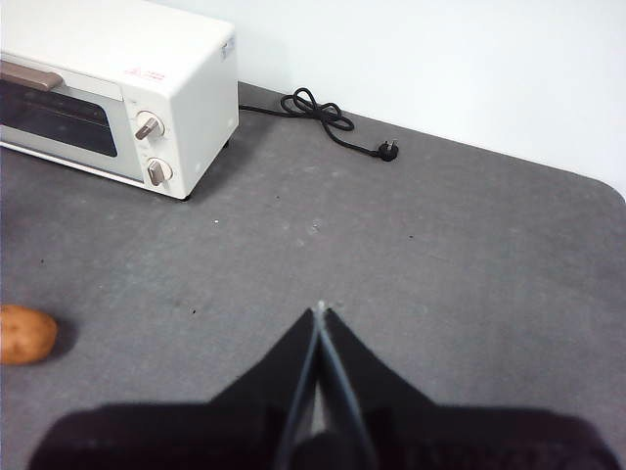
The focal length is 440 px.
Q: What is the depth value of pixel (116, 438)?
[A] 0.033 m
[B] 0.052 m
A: B
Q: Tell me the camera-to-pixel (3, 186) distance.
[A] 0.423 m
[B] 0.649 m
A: B
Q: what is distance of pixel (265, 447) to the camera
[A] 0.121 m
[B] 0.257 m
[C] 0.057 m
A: C
